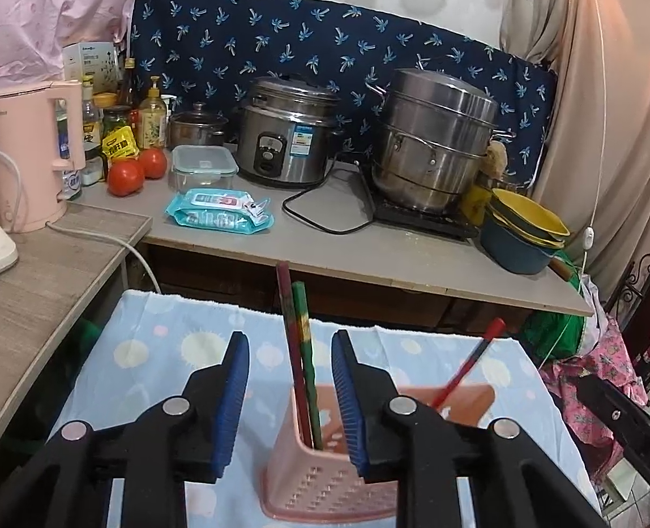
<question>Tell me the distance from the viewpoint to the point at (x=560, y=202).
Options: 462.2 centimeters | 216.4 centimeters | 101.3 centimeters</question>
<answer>101.3 centimeters</answer>
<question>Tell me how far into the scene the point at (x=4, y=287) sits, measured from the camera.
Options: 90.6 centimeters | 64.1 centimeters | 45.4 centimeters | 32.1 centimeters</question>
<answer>32.1 centimeters</answer>
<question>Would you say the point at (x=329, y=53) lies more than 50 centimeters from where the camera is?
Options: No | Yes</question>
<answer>Yes</answer>
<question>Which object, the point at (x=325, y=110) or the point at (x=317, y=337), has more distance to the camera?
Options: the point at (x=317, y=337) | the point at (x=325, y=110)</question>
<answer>the point at (x=325, y=110)</answer>
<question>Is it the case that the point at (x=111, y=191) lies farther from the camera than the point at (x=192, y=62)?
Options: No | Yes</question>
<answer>No</answer>
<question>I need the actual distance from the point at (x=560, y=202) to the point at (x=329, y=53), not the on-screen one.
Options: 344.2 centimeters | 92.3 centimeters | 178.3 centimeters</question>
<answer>92.3 centimeters</answer>
